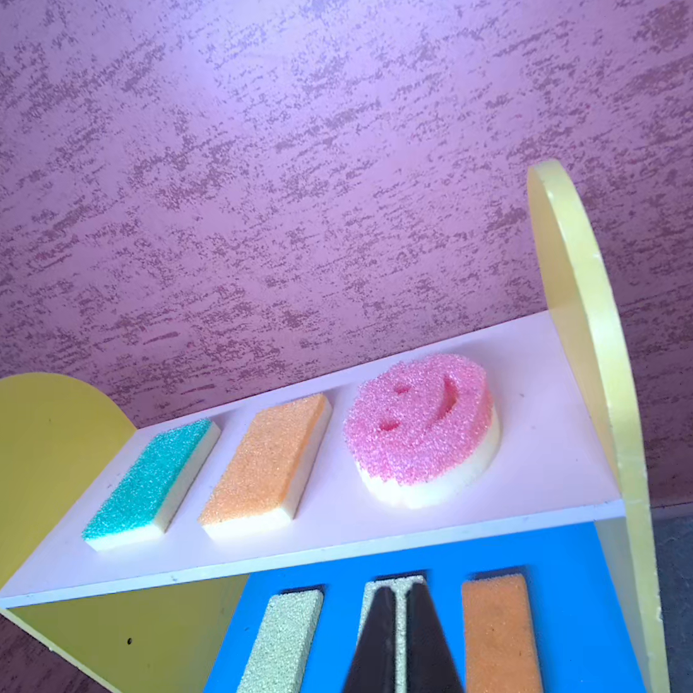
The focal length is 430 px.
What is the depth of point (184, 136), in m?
0.443
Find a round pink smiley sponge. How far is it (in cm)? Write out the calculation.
Pixel: (424, 429)
Endpoints: (351, 453), (495, 411)
Apparent size = √((495 − 351)² + (453 − 411)²) = 150 px
Real size ≈ 9.4 cm
Distance = focal length × real size ÷ apparent size = 430 × 9.4 ÷ 150 = 26.9 cm
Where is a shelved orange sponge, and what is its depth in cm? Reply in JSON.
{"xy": [256, 497], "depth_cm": 29.5}
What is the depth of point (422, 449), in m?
0.246
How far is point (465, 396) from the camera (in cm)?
26.4
